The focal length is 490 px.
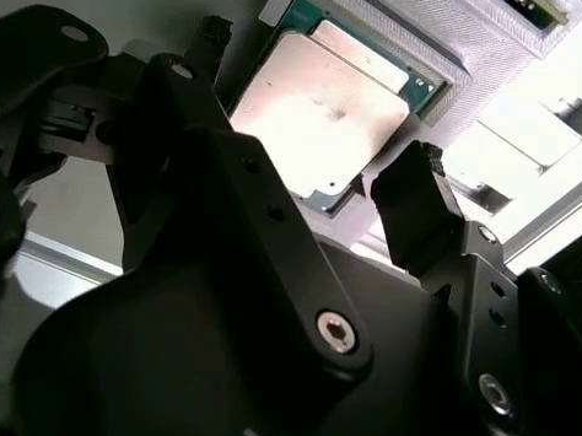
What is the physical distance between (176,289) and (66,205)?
0.120 meters

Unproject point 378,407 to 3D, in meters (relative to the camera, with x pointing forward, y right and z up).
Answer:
(0.073, 0.013, -0.028)

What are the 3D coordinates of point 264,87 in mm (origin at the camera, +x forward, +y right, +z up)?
(130, -7, 35)

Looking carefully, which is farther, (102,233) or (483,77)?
(102,233)

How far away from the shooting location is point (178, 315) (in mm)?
69

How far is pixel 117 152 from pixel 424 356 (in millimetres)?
83

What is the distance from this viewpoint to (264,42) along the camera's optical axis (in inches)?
5.36

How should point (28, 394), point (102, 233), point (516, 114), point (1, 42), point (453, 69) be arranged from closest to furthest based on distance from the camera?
point (28, 394) < point (1, 42) < point (453, 69) < point (516, 114) < point (102, 233)

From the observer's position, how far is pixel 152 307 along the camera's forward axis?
68 millimetres

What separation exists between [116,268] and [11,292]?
139 millimetres

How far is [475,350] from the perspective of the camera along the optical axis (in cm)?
8.4

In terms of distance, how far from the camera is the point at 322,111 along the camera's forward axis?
13.5cm

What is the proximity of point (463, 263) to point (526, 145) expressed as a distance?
0.254ft

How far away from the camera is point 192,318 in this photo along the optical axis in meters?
0.070

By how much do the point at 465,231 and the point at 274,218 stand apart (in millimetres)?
62

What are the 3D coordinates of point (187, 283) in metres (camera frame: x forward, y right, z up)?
(0.075, -0.016, -0.010)

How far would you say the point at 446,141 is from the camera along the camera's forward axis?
0.520 ft

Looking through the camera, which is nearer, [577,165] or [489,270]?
[489,270]

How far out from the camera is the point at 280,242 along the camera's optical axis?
78mm

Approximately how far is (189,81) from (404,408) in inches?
3.19

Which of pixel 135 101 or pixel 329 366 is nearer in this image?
pixel 329 366

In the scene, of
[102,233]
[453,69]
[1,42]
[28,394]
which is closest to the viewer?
[28,394]

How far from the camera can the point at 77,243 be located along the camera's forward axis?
7.35 inches
